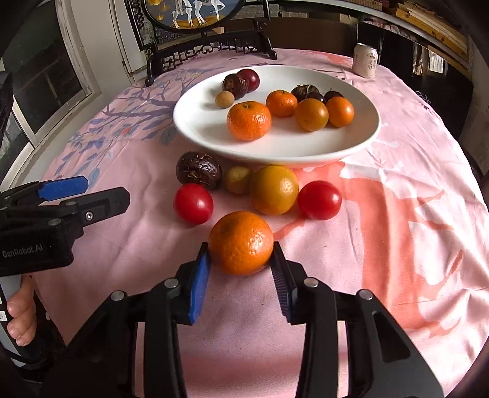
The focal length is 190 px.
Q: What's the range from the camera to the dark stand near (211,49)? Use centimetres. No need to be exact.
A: 44 centimetres
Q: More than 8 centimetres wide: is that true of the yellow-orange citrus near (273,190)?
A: no
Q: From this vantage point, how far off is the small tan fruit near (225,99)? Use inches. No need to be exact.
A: 9 inches
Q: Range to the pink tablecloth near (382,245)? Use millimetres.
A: 113 millimetres
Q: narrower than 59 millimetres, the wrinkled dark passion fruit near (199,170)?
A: yes
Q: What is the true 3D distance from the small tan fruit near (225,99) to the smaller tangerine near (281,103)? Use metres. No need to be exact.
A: 0.08 metres
